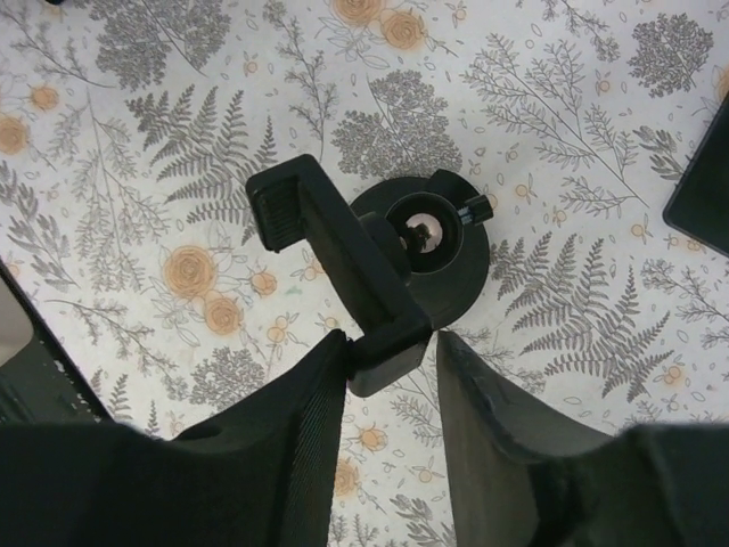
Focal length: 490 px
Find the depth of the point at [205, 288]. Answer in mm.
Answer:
About 375 mm.
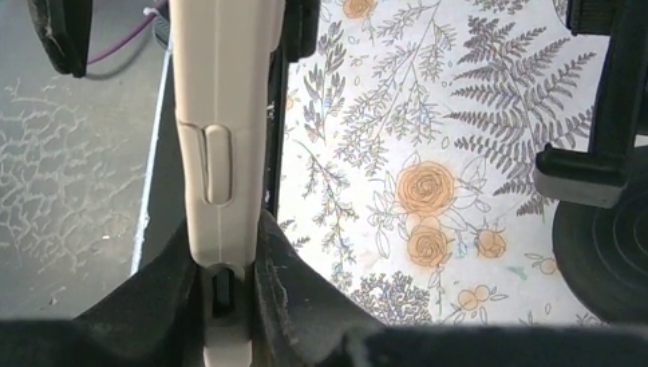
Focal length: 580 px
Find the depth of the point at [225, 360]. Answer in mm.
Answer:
About 124 mm.
